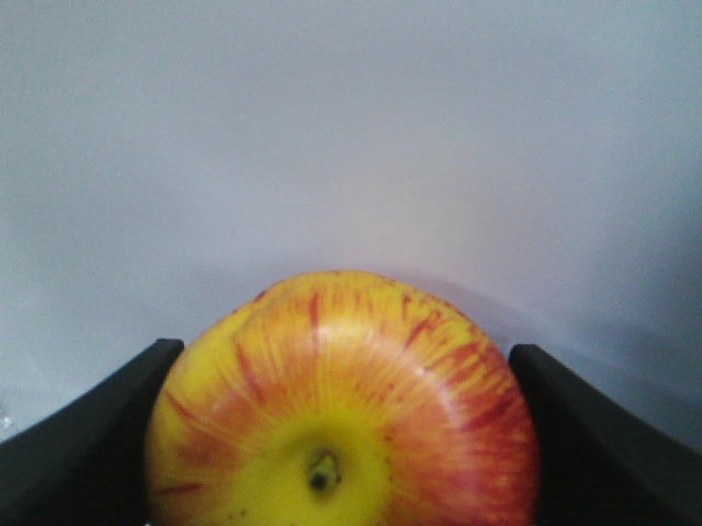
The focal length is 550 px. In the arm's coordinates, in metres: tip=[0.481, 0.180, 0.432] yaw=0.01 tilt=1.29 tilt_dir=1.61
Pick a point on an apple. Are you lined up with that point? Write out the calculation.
Apple: pixel (339, 406)
Going straight down, the gripper lands at: (351, 383)
Gap right in the image ~ 0.000 m
Gap up in the image ~ -0.023 m
Image right, in the arm's axes = (cos(yaw), sin(yaw)) = (cos(0.01), sin(0.01)) = (1.000, 0.010)
Image up, in the arm's axes = (-sin(yaw), cos(yaw)) = (-0.010, 1.000)
Move = gap right * image right + gap up * image up = 0.000 * (1.000, 0.010) + (-0.023) * (-0.010, 1.000) = (0.000, -0.023) m
Goal = tip + move = (0.481, 0.180) + (0.000, -0.023) = (0.481, 0.157) m
Distance to move = sqrt(0.000**2 + (-0.023)**2) = 0.023 m
Lined up (within 0.02 m)? 0.023 >= 0.02, so no
